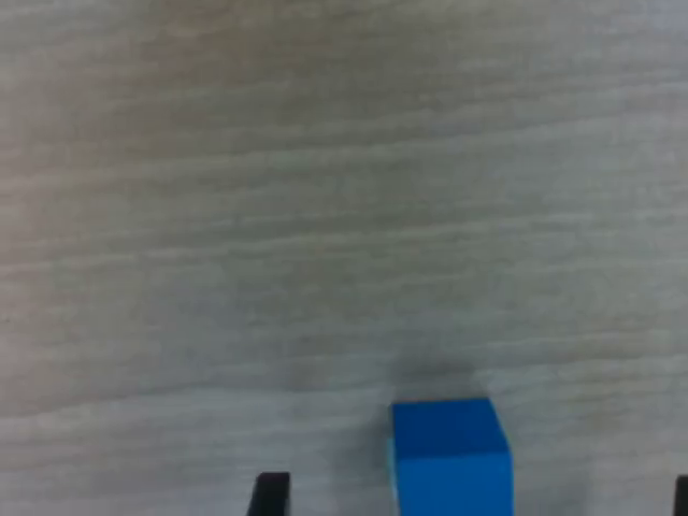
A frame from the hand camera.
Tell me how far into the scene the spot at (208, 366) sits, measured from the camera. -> 0.169 meters.
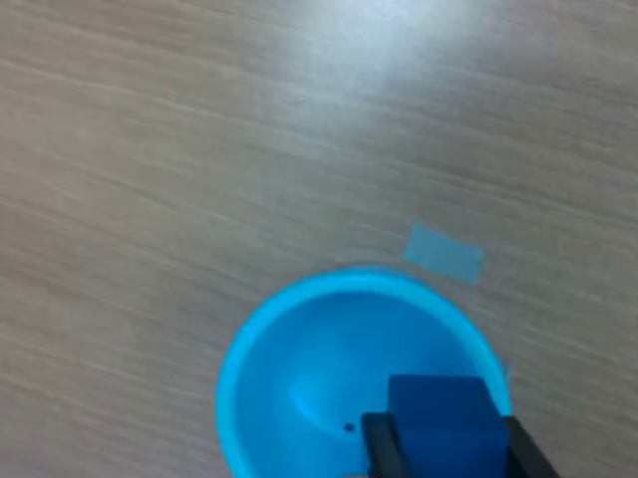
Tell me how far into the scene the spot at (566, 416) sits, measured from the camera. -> 0.270 meters.
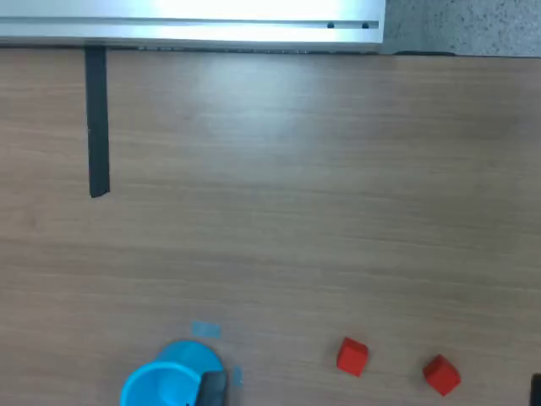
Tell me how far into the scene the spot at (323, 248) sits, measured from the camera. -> 0.542 meters.
